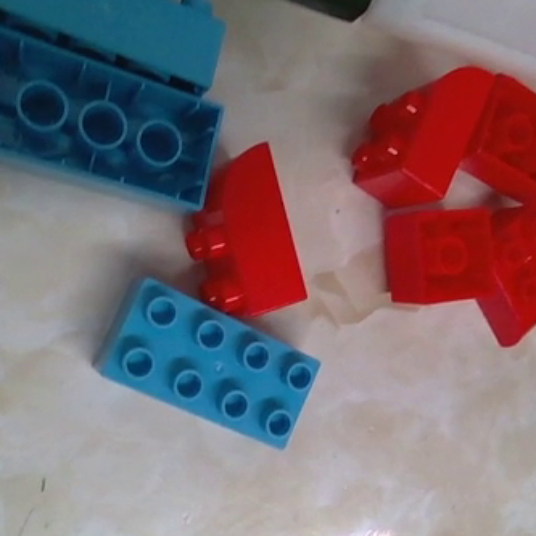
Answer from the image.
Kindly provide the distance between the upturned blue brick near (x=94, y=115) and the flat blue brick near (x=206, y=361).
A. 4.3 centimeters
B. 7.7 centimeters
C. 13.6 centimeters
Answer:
B.
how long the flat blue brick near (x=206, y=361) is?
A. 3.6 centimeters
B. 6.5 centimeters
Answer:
B.
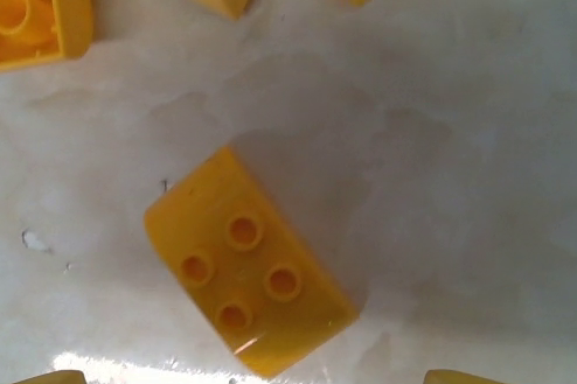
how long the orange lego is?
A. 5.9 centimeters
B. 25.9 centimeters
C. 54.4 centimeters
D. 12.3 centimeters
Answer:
A.
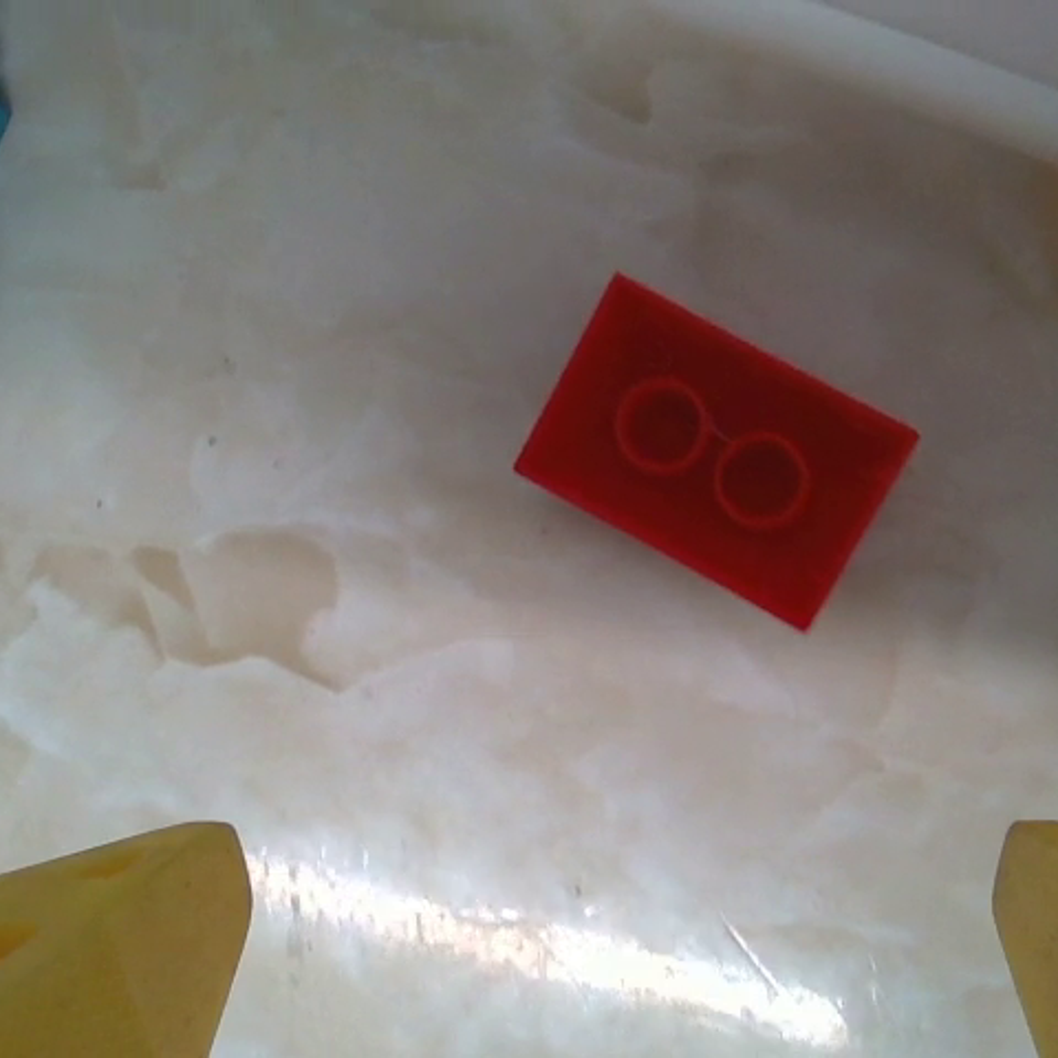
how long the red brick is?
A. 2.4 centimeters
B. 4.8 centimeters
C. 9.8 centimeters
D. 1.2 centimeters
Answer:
B.
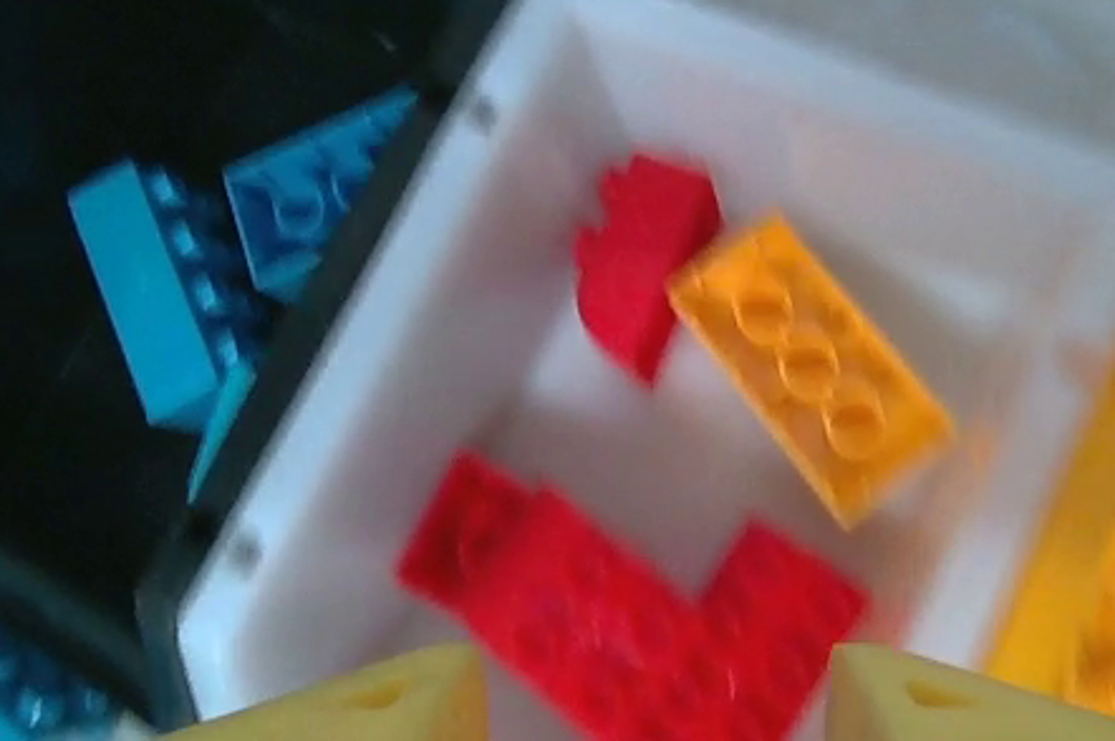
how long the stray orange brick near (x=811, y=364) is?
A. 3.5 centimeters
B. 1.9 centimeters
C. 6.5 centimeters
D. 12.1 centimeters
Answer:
C.
